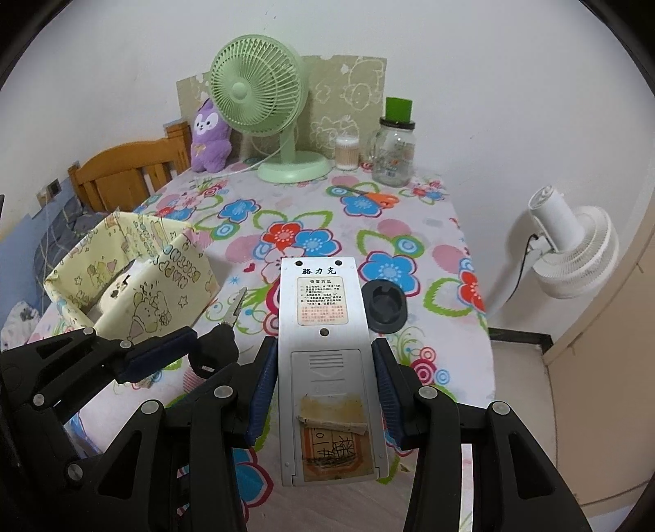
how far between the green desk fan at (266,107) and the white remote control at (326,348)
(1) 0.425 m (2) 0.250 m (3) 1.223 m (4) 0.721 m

(1)

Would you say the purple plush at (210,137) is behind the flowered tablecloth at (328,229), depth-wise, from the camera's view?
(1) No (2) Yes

(2)

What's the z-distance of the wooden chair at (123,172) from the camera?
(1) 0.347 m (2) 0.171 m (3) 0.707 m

(3)

